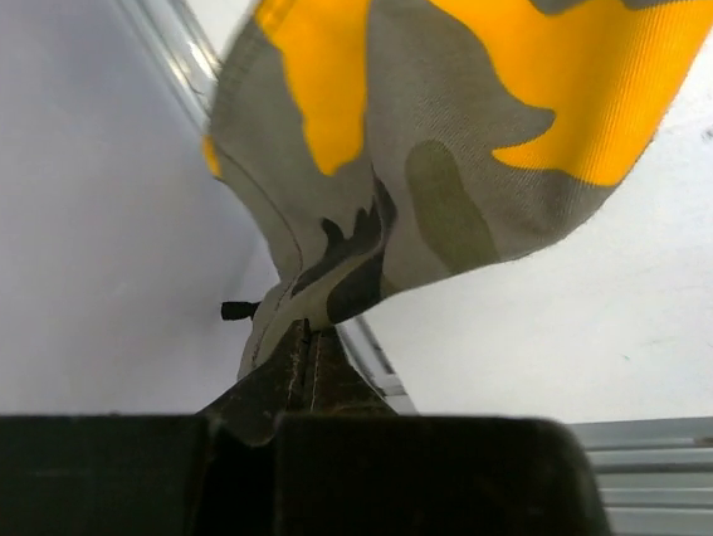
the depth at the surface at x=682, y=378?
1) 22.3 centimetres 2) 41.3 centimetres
1) 22.3 centimetres
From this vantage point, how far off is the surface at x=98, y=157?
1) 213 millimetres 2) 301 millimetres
1) 213 millimetres
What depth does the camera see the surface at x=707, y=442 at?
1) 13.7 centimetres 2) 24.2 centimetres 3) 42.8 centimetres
2) 24.2 centimetres
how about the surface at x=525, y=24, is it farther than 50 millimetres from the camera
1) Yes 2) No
1) Yes
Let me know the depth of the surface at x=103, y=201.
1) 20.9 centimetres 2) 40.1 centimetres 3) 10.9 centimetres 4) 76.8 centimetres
1) 20.9 centimetres
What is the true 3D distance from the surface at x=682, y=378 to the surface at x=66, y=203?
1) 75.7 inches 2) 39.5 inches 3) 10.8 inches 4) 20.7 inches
3) 10.8 inches
